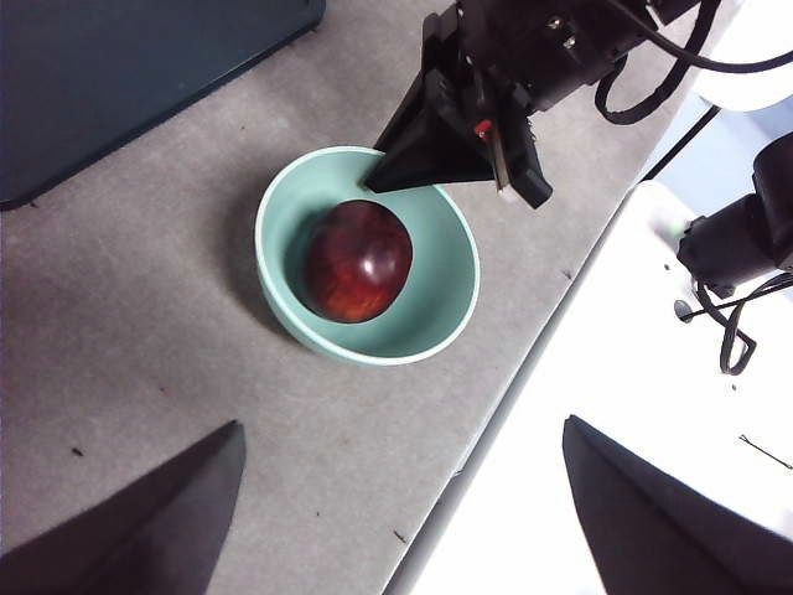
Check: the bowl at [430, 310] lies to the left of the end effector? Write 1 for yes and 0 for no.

0

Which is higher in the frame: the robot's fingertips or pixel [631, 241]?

pixel [631, 241]

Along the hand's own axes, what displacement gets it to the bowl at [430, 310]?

0.013 m to the right, 0.044 m down, 0.184 m forward

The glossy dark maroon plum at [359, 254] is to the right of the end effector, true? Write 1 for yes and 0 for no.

0

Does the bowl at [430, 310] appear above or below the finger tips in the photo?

above

